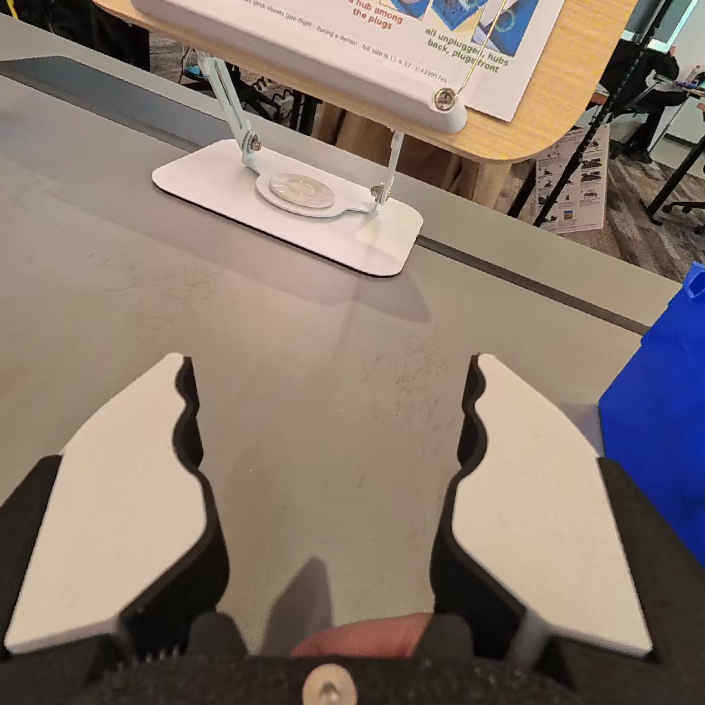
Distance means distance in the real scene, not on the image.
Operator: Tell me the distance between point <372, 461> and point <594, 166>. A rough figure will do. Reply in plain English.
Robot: 2.28 metres
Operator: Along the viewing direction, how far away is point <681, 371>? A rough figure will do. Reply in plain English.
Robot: It's 0.23 metres away.
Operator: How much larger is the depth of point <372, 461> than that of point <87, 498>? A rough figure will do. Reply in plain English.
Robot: Roughly 0.15 metres farther from the camera.
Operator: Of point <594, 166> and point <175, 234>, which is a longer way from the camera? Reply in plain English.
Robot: Point <594, 166> lies farther out.
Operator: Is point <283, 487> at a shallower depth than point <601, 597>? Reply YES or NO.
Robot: NO
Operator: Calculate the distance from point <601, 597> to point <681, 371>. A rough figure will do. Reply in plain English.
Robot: The distance is about 0.22 metres.
